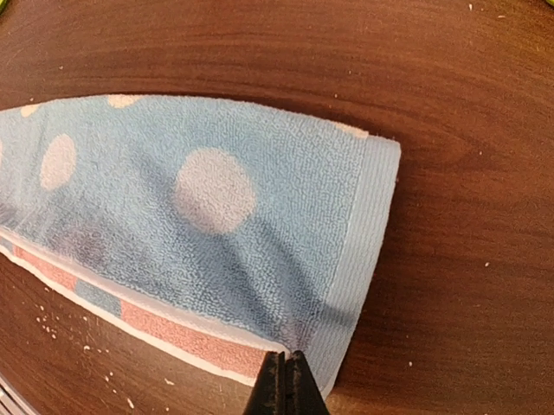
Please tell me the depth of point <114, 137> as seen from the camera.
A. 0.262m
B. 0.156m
B
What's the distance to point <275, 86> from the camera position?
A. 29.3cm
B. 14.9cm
B
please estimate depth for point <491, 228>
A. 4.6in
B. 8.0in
A
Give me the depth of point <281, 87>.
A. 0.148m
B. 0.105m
A
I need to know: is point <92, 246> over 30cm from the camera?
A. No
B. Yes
A
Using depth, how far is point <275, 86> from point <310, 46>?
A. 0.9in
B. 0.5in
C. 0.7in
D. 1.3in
D
